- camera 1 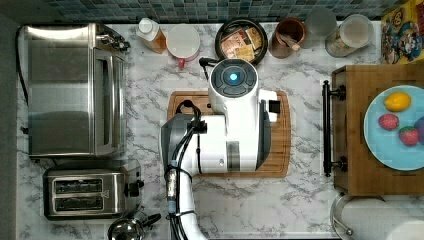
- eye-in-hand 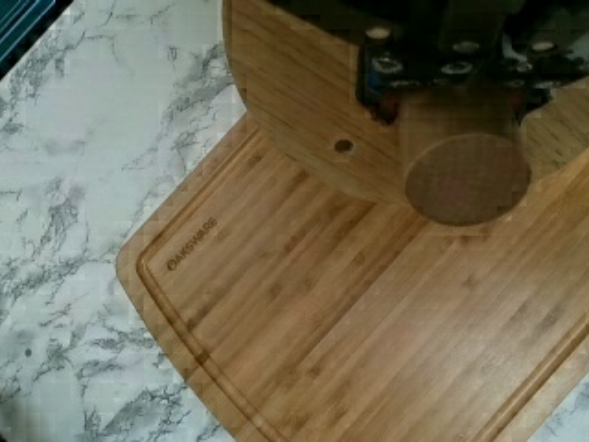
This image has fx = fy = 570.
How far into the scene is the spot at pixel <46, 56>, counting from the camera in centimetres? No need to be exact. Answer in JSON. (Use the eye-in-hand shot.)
{"value_cm": 51}

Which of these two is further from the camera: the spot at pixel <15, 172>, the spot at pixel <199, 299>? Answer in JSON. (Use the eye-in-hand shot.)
{"value": "spot at pixel <15, 172>"}

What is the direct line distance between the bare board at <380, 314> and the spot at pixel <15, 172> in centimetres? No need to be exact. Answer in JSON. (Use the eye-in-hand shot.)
{"value_cm": 33}

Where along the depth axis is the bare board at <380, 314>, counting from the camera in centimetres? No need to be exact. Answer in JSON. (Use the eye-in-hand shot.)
{"value_cm": 38}

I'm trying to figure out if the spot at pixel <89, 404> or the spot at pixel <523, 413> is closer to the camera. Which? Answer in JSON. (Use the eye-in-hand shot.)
{"value": "spot at pixel <523, 413>"}

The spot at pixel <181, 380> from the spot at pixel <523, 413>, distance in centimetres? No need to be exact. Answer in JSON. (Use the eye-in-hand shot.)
{"value_cm": 24}

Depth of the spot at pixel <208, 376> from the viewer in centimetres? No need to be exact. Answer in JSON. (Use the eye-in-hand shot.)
{"value_cm": 40}

